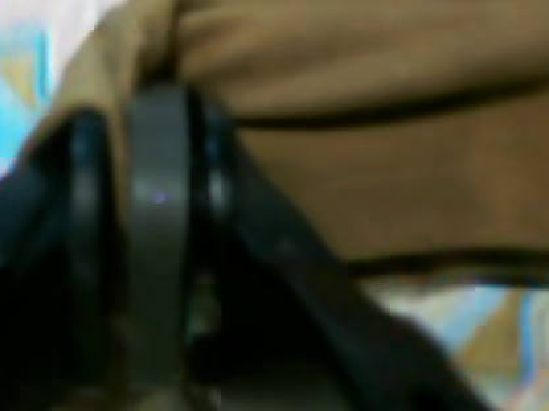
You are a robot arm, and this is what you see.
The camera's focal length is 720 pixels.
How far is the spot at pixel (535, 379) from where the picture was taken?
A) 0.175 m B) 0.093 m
A

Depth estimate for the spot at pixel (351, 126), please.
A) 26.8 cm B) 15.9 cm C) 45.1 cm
B

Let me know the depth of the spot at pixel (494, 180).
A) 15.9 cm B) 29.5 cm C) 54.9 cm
A

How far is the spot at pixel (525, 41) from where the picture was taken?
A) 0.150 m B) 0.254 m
A

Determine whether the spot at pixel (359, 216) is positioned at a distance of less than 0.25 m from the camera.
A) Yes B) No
A

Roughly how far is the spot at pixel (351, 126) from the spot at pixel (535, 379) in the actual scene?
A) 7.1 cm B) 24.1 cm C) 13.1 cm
A

